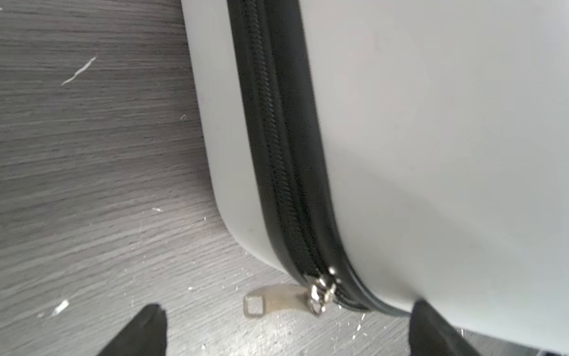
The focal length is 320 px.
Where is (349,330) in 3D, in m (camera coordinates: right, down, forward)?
(0.053, 0.114, 0.274)

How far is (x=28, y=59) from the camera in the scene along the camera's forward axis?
6.31 inches

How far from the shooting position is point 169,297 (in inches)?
7.67

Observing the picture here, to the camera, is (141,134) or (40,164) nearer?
(40,164)

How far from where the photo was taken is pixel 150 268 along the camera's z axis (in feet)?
0.622

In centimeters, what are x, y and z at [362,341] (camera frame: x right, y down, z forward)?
(6.5, 12.5, 28.2)

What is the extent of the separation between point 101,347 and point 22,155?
100 millimetres

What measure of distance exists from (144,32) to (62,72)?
53 millimetres

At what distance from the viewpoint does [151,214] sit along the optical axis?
19.2 cm

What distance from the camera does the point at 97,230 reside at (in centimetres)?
17.5

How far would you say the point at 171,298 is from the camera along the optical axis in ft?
0.640

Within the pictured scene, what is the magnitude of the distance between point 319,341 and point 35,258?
0.193 metres

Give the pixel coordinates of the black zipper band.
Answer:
(261,66)

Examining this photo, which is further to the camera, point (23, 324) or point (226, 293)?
point (226, 293)

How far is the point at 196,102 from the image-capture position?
0.695 ft

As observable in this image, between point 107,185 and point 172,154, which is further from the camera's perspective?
point 172,154

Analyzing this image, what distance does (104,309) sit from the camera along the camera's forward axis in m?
0.175

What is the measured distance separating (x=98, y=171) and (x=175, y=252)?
6.2 cm
